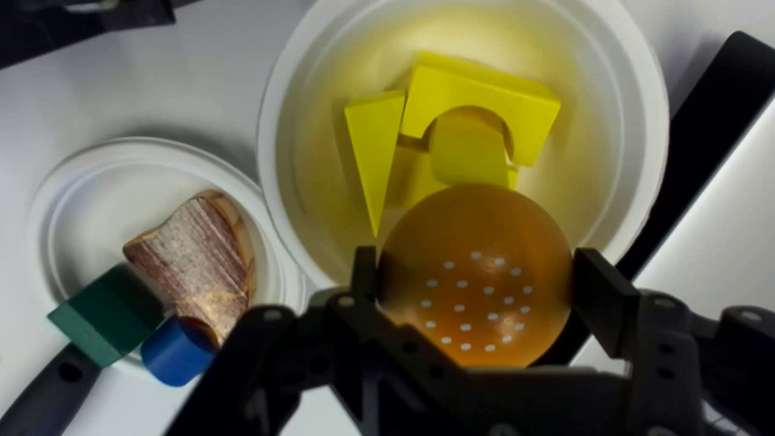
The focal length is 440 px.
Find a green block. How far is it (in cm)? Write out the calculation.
Location: (109, 318)
Edge pixels: (85, 286), (134, 348)
Apparent size = sqrt((134 - 85)^2 + (348 - 286)^2) = 79 px
Real size: about 4.0 cm
Distance = focal length * real size / apparent size = 440 * 4.0 / 79 = 22.3 cm
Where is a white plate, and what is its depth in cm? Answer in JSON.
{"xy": [109, 194], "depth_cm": 23.3}
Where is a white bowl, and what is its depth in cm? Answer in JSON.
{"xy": [569, 43], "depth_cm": 17.7}
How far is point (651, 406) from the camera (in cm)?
7.5
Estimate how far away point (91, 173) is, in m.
0.219
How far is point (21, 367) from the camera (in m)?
0.288
